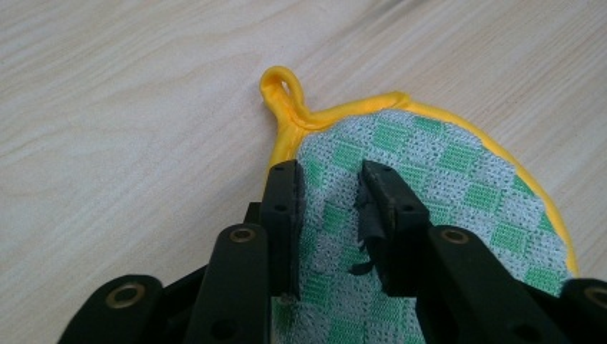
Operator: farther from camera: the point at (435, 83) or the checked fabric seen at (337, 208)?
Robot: the point at (435, 83)
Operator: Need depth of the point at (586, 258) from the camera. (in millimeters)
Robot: 134 millimeters
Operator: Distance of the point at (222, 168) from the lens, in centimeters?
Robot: 12.9 centimeters
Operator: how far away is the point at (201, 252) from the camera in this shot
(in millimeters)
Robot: 121 millimeters
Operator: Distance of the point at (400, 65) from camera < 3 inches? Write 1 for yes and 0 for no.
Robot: 0
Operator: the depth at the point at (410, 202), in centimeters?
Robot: 7.5 centimeters
